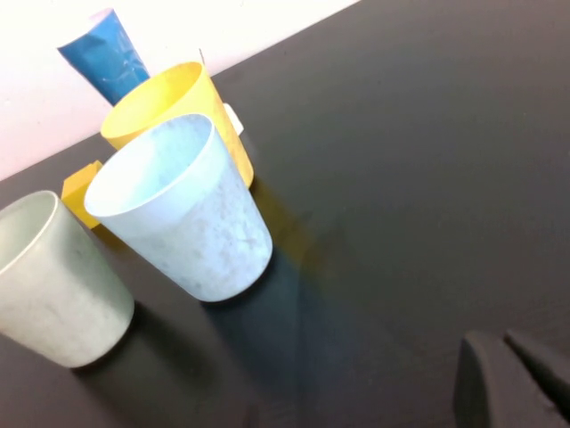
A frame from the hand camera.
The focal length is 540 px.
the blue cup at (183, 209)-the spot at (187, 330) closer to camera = The blue cup at (183, 209).
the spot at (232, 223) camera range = 25.3cm.
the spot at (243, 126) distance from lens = 40.0cm.
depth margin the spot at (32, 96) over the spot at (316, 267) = 31.2cm.
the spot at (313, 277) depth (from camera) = 25.1cm.
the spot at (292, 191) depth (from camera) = 30.9cm.
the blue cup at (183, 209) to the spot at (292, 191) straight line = 9.1cm.
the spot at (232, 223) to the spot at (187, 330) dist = 6.1cm.
